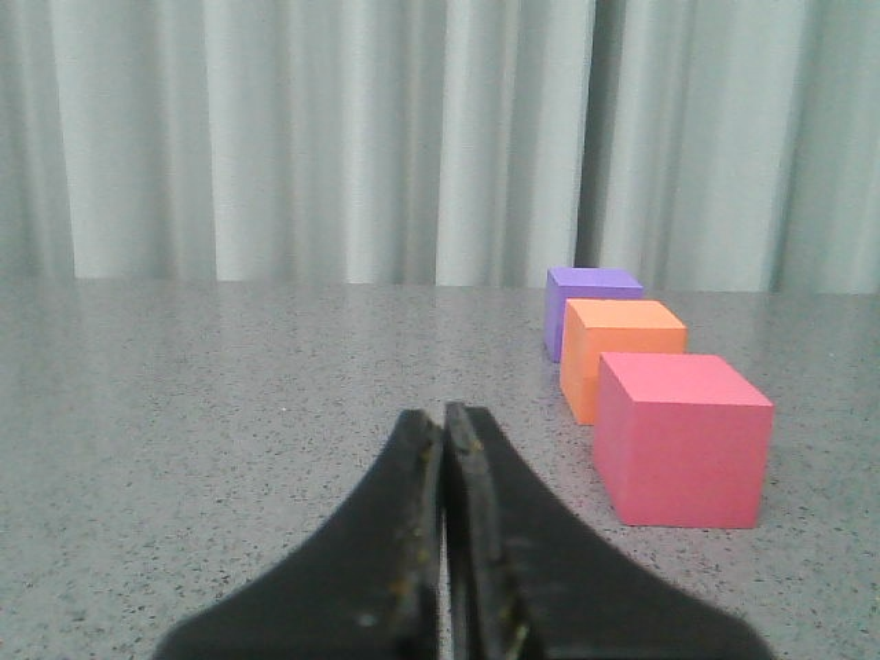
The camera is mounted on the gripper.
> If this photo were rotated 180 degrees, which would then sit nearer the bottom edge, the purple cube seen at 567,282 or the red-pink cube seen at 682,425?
the purple cube
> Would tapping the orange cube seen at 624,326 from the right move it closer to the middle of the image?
yes
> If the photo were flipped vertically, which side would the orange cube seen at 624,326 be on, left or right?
right
